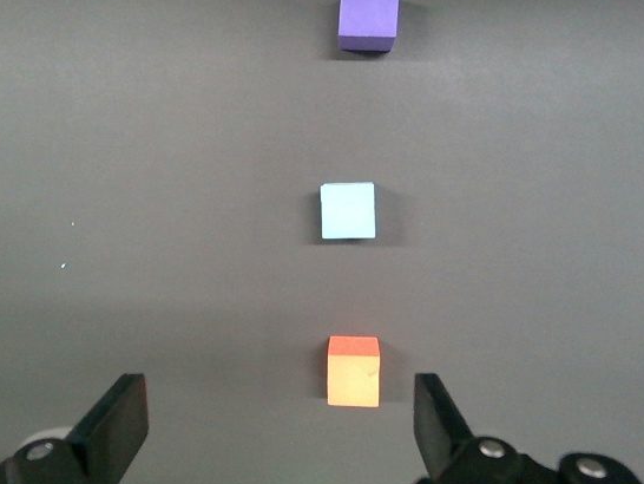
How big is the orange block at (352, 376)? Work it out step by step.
Actual size: about 8.2 cm
Edges: (352, 406), (354, 336)
Size in pixels = sqrt((354 - 352)^2 + (406 - 336)^2) = 70 px
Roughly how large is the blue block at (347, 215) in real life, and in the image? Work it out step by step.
Actual size: about 6.3 cm
Edges: (347, 183), (348, 239)
Size in pixels = sqrt((348 - 347)^2 + (239 - 183)^2) = 56 px
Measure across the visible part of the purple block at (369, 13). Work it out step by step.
Actual size: about 6.1 cm
Edges: (338, 12), (397, 15)
Size in pixels = sqrt((397 - 338)^2 + (15 - 12)^2) = 59 px
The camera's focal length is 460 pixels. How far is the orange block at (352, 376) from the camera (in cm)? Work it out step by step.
Distance = focal length * actual size / size in pixels = 460 * 8.2 / 70 = 53.9 cm
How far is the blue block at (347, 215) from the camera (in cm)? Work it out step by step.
Distance = focal length * actual size / size in pixels = 460 * 6.3 / 56 = 51.8 cm
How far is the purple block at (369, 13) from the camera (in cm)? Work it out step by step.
Distance = focal length * actual size / size in pixels = 460 * 6.1 / 59 = 47.6 cm
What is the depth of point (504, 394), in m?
0.570
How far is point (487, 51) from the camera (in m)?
0.521
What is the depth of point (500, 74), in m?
0.523
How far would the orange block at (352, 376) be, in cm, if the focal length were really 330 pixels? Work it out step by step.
Distance = focal length * actual size / size in pixels = 330 * 8.2 / 70 = 38.7 cm
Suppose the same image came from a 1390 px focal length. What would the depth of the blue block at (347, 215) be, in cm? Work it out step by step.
Distance = focal length * actual size / size in pixels = 1390 * 6.3 / 56 = 156.4 cm
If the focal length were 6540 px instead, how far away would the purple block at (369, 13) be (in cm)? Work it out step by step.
Distance = focal length * actual size / size in pixels = 6540 * 6.1 / 59 = 676.2 cm
